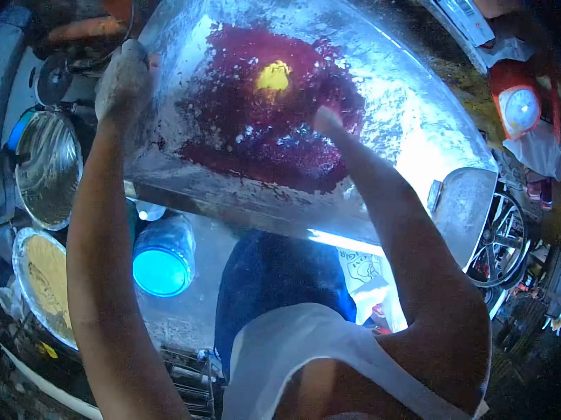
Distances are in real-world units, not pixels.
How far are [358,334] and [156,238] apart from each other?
0.887 m

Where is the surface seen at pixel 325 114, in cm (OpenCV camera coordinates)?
(12.1, -25.2, 52.3)

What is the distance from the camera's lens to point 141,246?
784 mm

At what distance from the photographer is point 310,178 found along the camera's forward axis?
60.4 cm

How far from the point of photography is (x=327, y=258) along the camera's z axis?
0.558 m

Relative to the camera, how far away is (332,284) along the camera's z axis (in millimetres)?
506

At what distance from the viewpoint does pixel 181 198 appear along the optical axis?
0.303 meters

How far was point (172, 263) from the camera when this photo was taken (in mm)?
840

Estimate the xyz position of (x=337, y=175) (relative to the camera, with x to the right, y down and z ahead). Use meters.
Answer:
(0.170, -0.101, 0.615)

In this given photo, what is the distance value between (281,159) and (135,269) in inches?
30.95

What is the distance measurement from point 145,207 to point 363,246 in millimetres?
840

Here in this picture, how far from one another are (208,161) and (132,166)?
8.38 inches

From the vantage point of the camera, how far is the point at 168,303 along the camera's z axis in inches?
46.69

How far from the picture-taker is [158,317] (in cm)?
118.4

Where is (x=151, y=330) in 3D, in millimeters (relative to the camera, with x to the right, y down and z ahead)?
(-931, 894, 1196)

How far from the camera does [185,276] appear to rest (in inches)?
34.75
